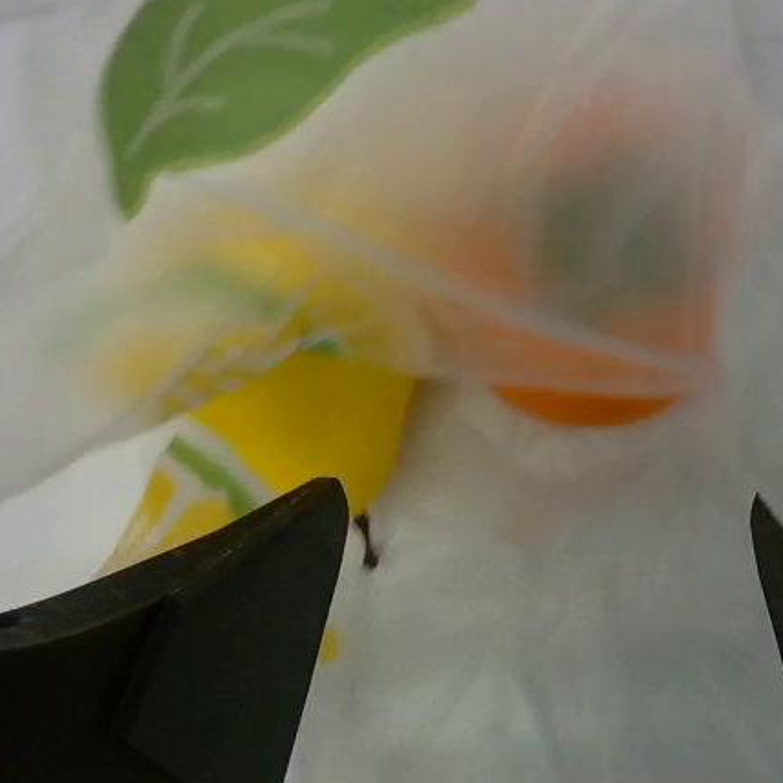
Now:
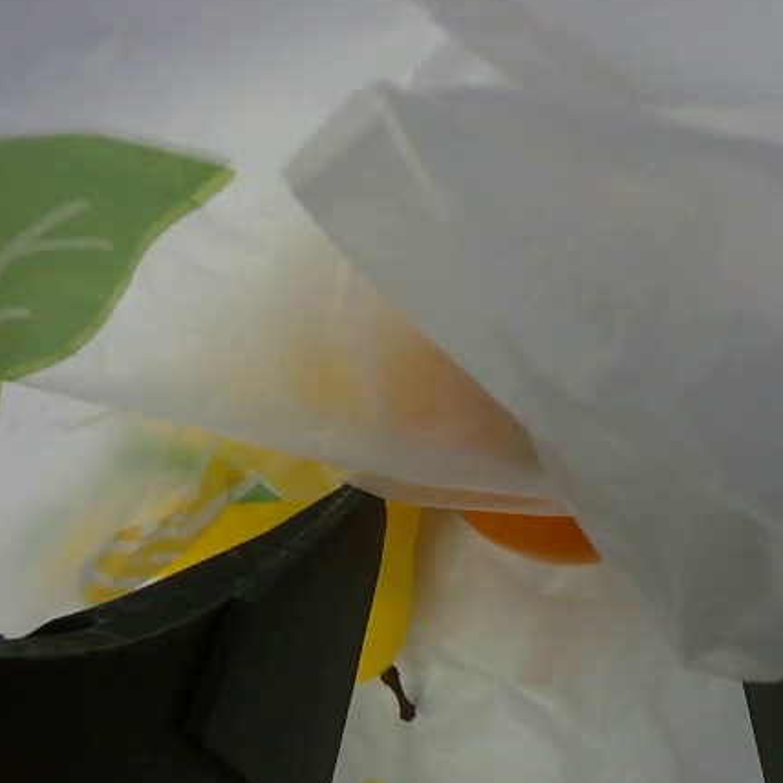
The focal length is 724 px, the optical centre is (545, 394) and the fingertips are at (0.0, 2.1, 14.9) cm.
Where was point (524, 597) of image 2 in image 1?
[499, 462]
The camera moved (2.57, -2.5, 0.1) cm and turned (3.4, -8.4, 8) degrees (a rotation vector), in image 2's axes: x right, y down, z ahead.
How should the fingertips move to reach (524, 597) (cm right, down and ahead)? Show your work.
Same point in image 1: (499, 462)
Lens distortion: small
With the camera's turn undone = (499, 462) rotated by (-3.4, 8.4, -8) degrees = (618, 504)
Parallax in x = 618 - 524 = 94 px
Pixels from centre = 618 - 545 = 73 px
Depth = (focal length * move right - pixels from centre * move ahead) / parallax = (724 * 2.57 - 73 * 0.1) / 94 = (1860.68 - 7.3) / 94 = 1853.38 / 94 = 19.7 cm
Right of the camera = (x - centre x) * depth / focal length = (524 - 545) * 19.7 / 724 = -0.6 cm
Down from the camera = (y - centre y) * depth / focal length = (597 - 394) * 19.7 / 724 = 5.5 cm
Offset = (right, down, depth) - fingertips = (-0.6, 5.5, 19.7) - (0.0, 2.1, 14.9) = (-0.6, 3.4, 4.8) cm
Between the fingers? no
